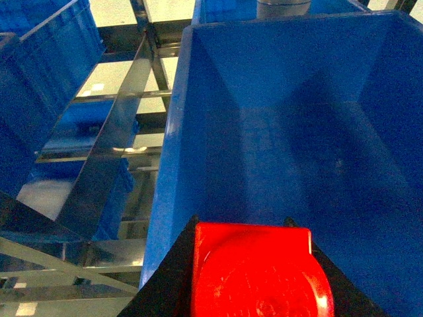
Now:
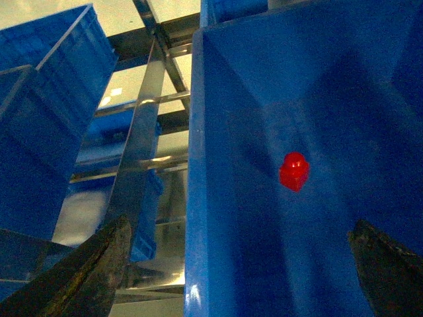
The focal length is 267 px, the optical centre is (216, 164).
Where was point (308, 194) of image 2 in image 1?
[274, 191]
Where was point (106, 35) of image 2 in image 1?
[97, 25]
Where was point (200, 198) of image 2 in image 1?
[172, 165]
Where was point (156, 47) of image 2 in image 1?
[146, 45]
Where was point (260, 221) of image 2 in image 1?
[227, 211]
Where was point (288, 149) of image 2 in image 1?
[260, 150]
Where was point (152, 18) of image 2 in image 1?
[145, 17]
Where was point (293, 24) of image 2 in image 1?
[276, 35]
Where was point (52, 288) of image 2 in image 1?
on the gripper
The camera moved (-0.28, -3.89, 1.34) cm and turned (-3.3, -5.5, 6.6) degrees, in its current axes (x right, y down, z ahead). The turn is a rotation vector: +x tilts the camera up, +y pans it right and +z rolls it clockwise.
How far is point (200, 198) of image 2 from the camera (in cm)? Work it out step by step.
In image 1: (172, 165)
Lens distortion: small
With the camera's turn undone = (172, 165) rotated by (3.3, 5.5, -6.6) degrees = (197, 153)
Shift in y = 153 − 198 = -45 px
Pixels from centre = 153 − 164 = -11 px
Depth = (focal length × move down − pixels from centre × move ahead) / shift = (267 × (-3.89) − (-11) × 1.34) / (-45) = (-1038.63 − (-14.74)) / (-45) = -1023.89 / (-45) = 22.8 cm
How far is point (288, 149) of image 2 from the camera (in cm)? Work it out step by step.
In image 1: (260, 150)
Lens distortion: small
With the camera's turn undone = (260, 150) rotated by (3.3, 5.5, -6.6) degrees = (284, 127)
Shift in y = 127 − 149 = -22 px
Pixels from centre = 127 − 164 = -37 px
Depth = (focal length × move down − pixels from centre × move ahead) / shift = (267 × (-3.89) − (-37) × 1.34) / (-22) = (-1038.63 − (-49.58)) / (-22) = -989.05 / (-22) = 45.0 cm
